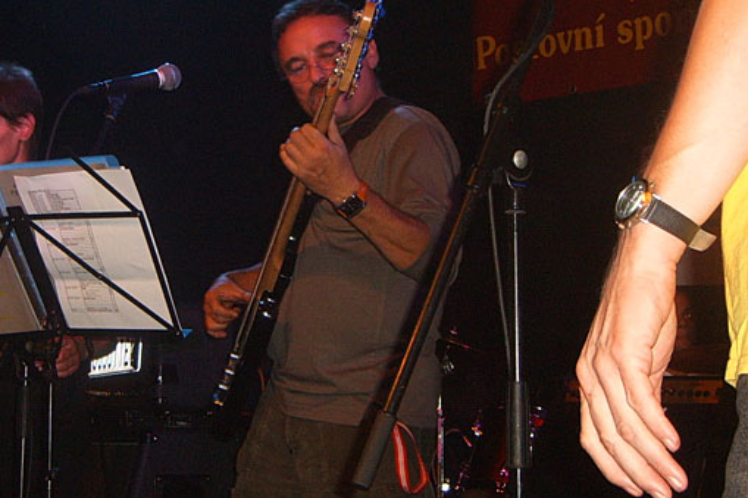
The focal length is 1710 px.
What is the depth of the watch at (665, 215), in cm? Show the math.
Opposite edges: (624, 187), (705, 251)
Actual size across the view: about 7.7 cm
Size in pixels = sqrt((705 - 624)^2 + (251 - 187)^2) = 103 px
Depth = focal length * actual size / size in pixels = 1710 * 7.7 / 103 = 127.8 cm
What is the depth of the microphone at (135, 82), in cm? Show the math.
Opposite edges: (82, 87), (181, 83)
Actual size across the view: about 18.0 cm
Size in pixels = sqrt((181 - 82)^2 + (87 - 83)^2) = 99 px
Depth = focal length * actual size / size in pixels = 1710 * 18.0 / 99 = 310.9 cm
